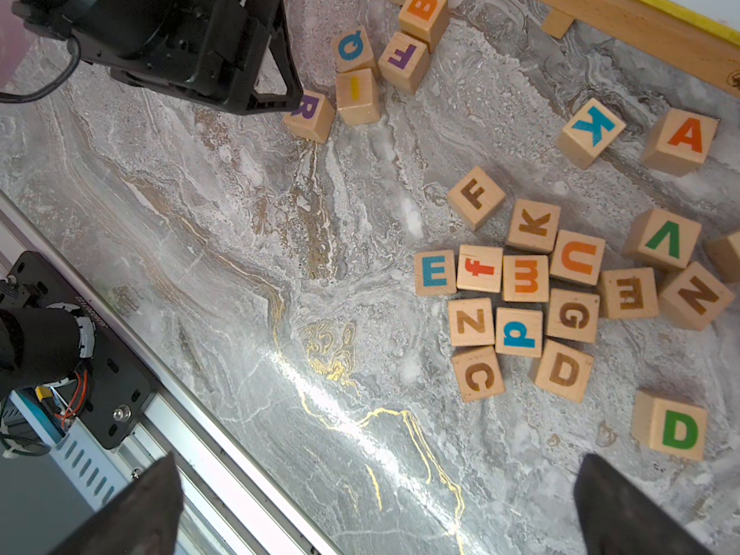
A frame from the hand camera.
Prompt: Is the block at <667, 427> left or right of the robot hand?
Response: Right.

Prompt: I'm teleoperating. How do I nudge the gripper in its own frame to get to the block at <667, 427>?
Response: 18.0 centimetres right; 11.2 centimetres down; 11.4 centimetres forward.

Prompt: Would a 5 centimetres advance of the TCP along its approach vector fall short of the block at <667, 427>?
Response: Yes.

